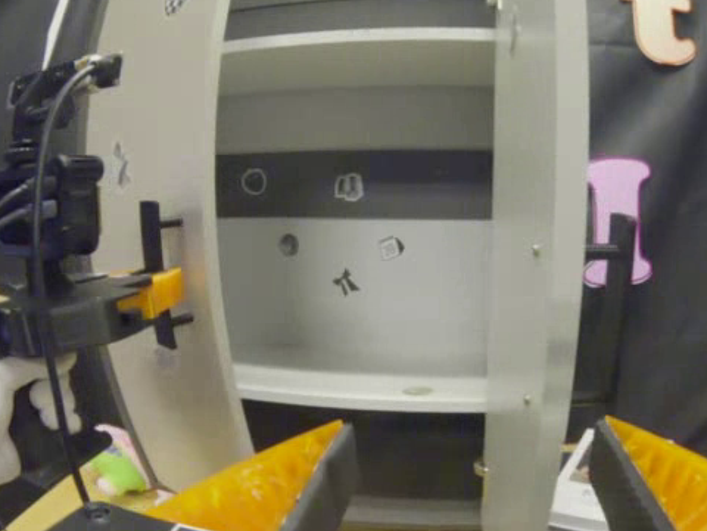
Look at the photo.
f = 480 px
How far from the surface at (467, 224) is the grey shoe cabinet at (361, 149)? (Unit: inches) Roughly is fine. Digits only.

9

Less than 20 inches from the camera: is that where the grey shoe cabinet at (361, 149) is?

no

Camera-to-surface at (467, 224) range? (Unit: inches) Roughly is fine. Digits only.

30

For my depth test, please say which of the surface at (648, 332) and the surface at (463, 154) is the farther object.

surface at (648, 332)

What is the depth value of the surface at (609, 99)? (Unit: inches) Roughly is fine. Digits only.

34

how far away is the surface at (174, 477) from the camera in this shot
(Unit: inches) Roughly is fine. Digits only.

23

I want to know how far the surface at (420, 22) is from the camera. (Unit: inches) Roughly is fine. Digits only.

27

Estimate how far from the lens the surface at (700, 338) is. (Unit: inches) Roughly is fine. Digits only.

36

